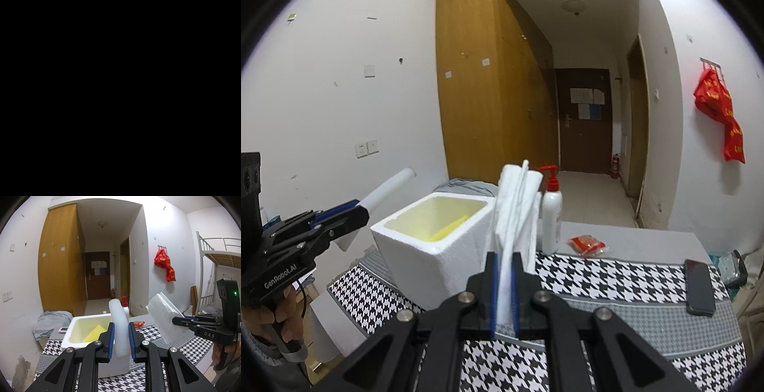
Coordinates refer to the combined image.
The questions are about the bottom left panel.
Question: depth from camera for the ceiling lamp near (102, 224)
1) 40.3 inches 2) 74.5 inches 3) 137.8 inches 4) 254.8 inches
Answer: 2) 74.5 inches

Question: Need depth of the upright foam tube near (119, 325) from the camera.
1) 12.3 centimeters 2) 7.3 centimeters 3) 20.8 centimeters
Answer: 1) 12.3 centimeters

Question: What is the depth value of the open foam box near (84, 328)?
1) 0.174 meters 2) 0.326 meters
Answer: 2) 0.326 meters

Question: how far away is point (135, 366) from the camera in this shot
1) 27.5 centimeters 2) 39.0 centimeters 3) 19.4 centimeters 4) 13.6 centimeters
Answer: 1) 27.5 centimeters

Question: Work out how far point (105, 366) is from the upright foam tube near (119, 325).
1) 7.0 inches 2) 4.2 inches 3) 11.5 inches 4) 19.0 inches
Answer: 1) 7.0 inches

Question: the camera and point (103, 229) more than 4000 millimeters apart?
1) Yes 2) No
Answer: 2) No

